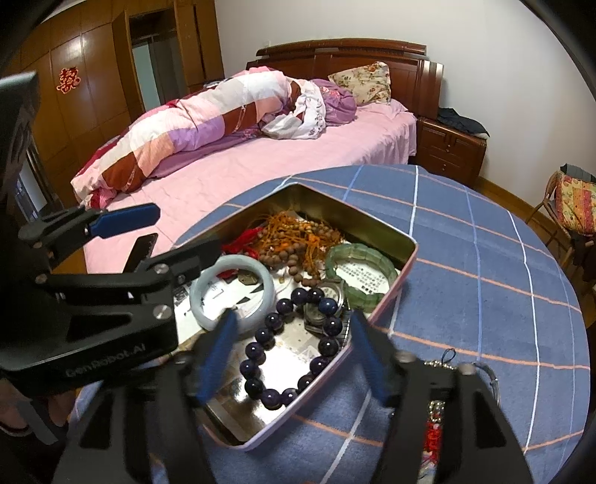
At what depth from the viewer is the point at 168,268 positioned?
9.1cm

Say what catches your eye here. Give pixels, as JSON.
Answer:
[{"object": "small watch", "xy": [315, 315]}, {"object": "dark purple bead bracelet", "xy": [294, 343]}]

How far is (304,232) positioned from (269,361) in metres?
0.115

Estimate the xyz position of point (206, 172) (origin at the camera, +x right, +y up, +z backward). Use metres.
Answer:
(-0.291, 0.286, -0.719)

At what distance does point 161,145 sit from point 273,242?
0.775m

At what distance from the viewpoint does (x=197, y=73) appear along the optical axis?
2.024 meters

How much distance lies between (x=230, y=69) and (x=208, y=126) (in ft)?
8.311

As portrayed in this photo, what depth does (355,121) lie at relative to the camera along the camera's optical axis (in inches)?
42.84

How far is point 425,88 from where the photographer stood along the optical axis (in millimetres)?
1086

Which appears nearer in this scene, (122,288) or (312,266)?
(122,288)

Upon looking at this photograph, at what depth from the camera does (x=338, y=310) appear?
5.96 inches

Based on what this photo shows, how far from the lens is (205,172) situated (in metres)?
0.720

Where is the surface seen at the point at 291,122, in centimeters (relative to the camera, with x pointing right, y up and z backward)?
(0.4, 56.2, -85.6)

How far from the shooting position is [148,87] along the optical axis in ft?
7.140

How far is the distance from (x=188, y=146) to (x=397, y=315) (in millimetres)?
903

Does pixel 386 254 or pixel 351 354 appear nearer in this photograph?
pixel 351 354

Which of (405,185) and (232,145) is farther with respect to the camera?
(232,145)

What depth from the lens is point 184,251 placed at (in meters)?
0.107
